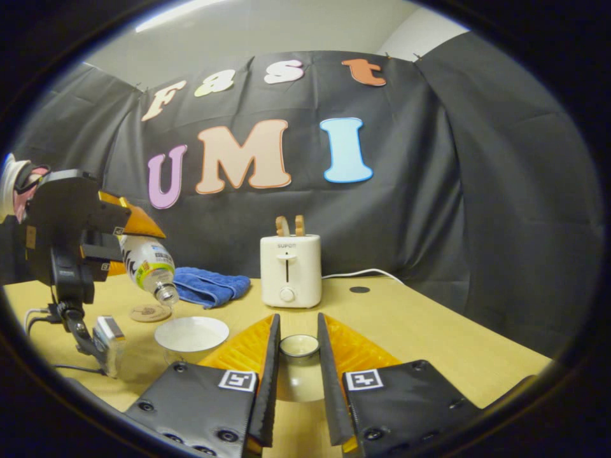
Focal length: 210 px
[request] farther from camera: the point at (356, 278) than the point at (327, 287)? Reply YES or NO.
[reply] YES
[request] What's the length of the vector from the point at (181, 224) to the point at (356, 278), in mm?
[reply] 806 millimetres
[request] From this vantage point, how far off is the point at (261, 305), in mm?
[reply] 479 millimetres
